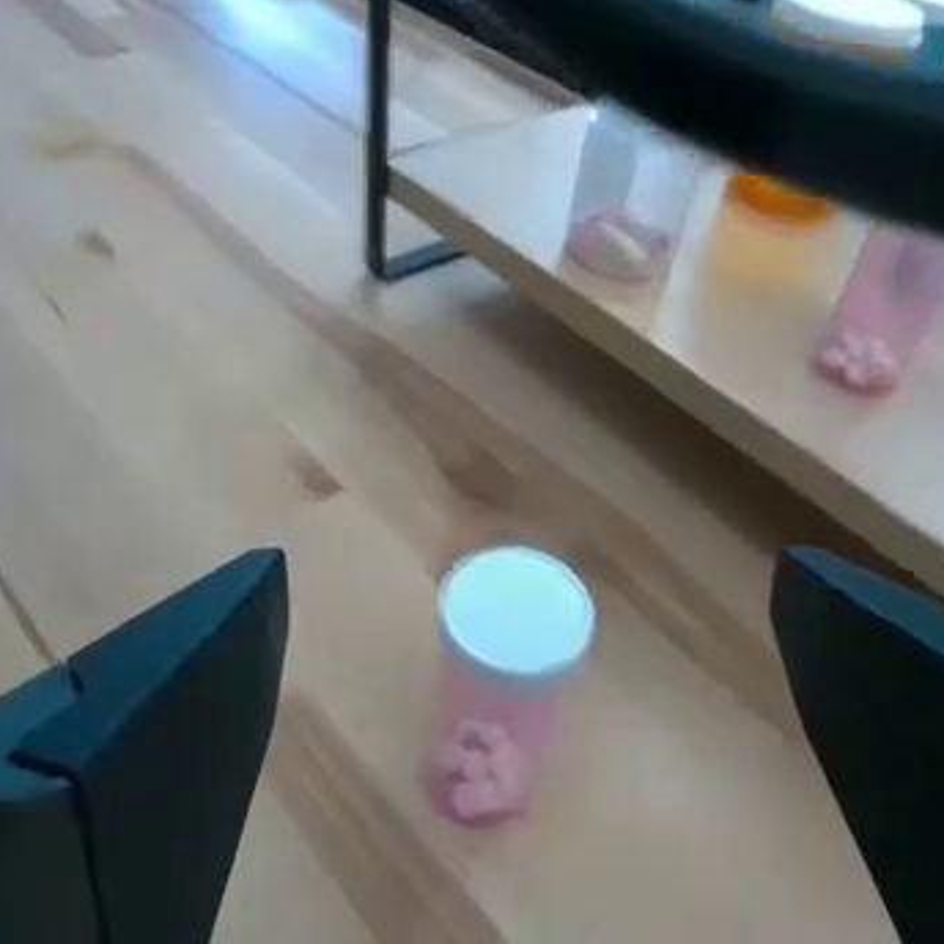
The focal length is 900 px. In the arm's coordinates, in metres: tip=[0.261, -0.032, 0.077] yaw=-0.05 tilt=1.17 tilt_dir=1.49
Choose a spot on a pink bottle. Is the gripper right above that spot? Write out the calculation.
Pink bottle: pixel (514, 599)
Going straight down, the gripper lands at: (480, 903)
Error right in the picture ≈ 0.001 m
Error up in the picture ≈ 0.028 m
Picture right, in the arm's axes = (cos(yaw), sin(yaw)) = (cos(-0.05), sin(-0.05)) = (0.999, -0.050)
Picture up, in the arm's axes = (-sin(yaw), cos(yaw)) = (0.050, 0.999)
Move = error right × picture right + error up × picture up = 0.001 × (0.999, -0.050) + 0.028 × (0.050, 0.999) = (0.002, 0.028) m
Target = tip + move = (0.261, -0.032) + (0.002, 0.028) = (0.263, -0.004) m
Distance to move = √(0.002² + 0.028²) = 0.028 m
Lined up (within 0.02 m)? 0.028 ≥ 0.02, so no
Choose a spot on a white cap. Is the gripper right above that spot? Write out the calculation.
White cap: pixel (843, 12)
Going straight down, the gripper lands at: (480, 903)
Error right in the picture ≈ 0.098 m
Error up in the picture ≈ 0.214 m
Picture right, in the arm's axes = (cos(yaw), sin(yaw)) = (cos(-0.05), sin(-0.05)) = (0.999, -0.050)
Picture up, in the arm's axes = (-sin(yaw), cos(yaw)) = (0.050, 0.999)
Move = error right × picture right + error up × picture up = 0.098 × (0.999, -0.050) + 0.214 × (0.050, 0.999) = (0.109, 0.209) m
Target = tip + move = (0.261, -0.032) + (0.109, 0.209) = (0.370, 0.177) m
Distance to move = √(0.109² + 0.209²) = 0.236 m
Lined up (within 0.02 m)? 0.236 ≥ 0.02, so no
